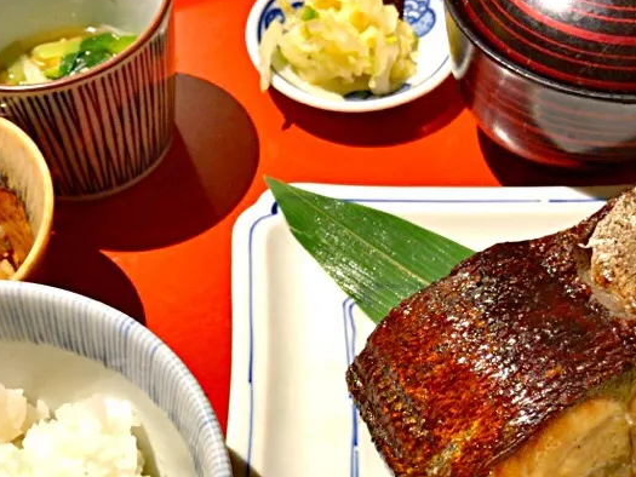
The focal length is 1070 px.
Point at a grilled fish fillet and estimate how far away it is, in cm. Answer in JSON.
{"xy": [576, 365], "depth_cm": 30.8}
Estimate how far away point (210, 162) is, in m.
0.410
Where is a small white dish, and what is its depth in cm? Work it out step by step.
Location: (413, 13)
Opposite edges: (246, 45), (447, 45)
Span in pixels = 447 - 246 = 201 px
Actual span ≈ 8.2 cm
Distance from the camera = focal length * actual span / span in pixels = 1070 * 8.2 / 201 = 43.7 cm
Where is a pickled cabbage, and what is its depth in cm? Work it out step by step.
Location: (339, 40)
Opposite edges: (262, 34), (417, 47)
Span in pixels = sqrt((417 - 262)^2 + (47 - 34)^2) = 156 px
Actual span ≈ 6.1 cm
Distance from the camera = focal length * actual span / span in pixels = 1070 * 6.1 / 156 = 41.8 cm
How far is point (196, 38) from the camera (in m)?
0.445
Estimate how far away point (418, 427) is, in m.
0.313
